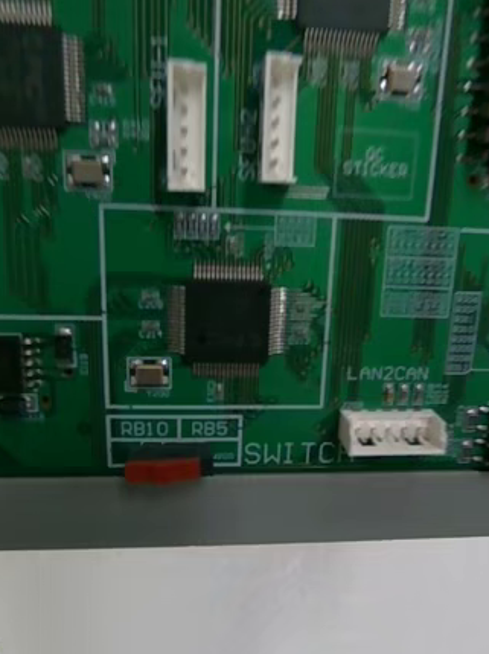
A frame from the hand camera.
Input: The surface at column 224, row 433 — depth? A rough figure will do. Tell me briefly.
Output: About 7 cm.
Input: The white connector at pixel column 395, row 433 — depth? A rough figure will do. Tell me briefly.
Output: About 7 cm.
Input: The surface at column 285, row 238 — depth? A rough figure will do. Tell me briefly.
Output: About 7 cm.
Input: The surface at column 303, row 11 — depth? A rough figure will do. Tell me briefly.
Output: About 6 cm.
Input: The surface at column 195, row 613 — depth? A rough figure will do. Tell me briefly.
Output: About 15 cm.
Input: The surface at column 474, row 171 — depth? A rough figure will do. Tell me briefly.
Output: About 7 cm.
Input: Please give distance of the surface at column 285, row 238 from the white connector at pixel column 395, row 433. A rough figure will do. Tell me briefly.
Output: Somewhere around 3 cm.
